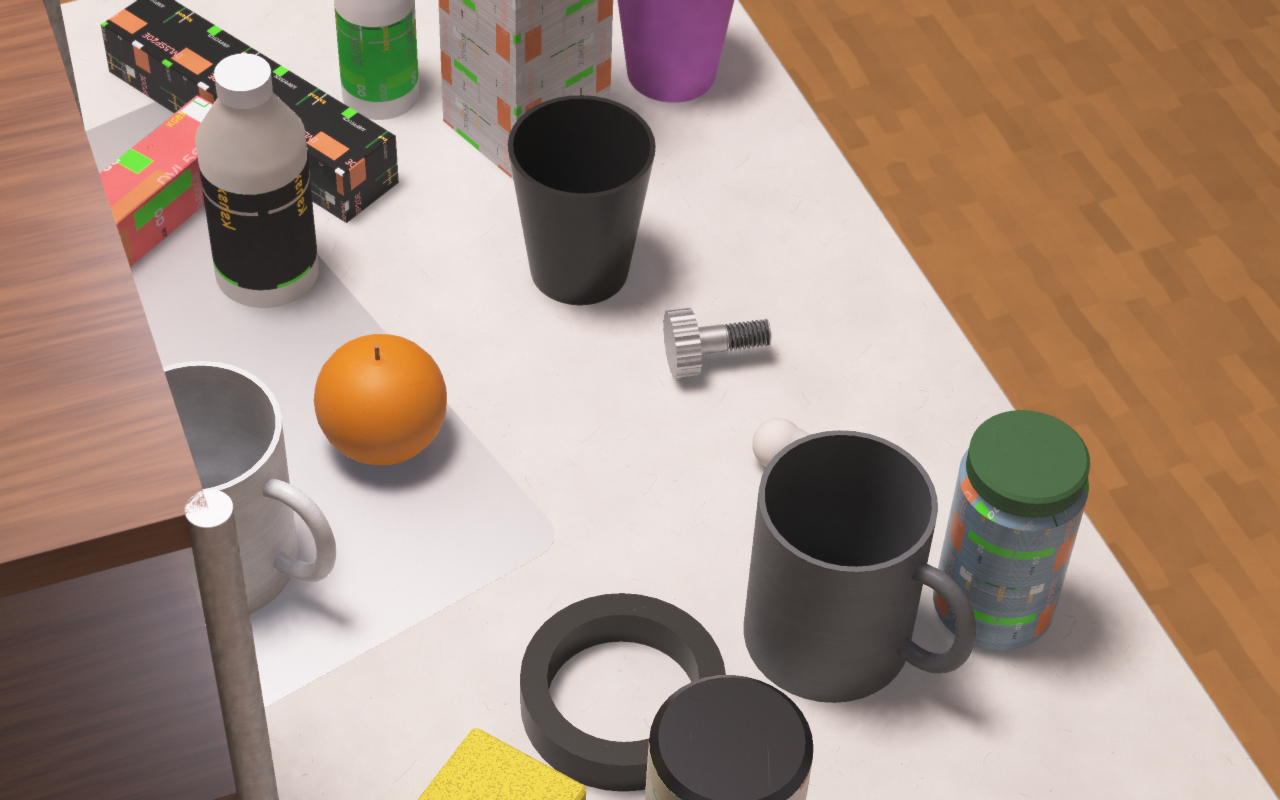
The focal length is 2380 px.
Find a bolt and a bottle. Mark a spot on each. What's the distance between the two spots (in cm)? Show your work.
Bolt: at (706, 339), depth ≈ 133.8 cm
Bottle: at (256, 188), depth ≈ 130.4 cm
Difference in the image plane ≈ 26.0 cm
Depth difference = 133.8 - 130.4 = 3.4 cm
Distance = sqrt(difference in the image plane^2 + depth difference^2) = sqrt(26.0^2 + 3.4^2) = 26.2 cm
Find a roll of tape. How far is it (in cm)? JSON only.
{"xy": [581, 635], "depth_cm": 121.7}
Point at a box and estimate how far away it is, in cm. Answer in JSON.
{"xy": [183, 69], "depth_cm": 144.7}
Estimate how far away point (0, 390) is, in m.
0.713
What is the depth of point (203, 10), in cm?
154.4
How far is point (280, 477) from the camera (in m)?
1.193
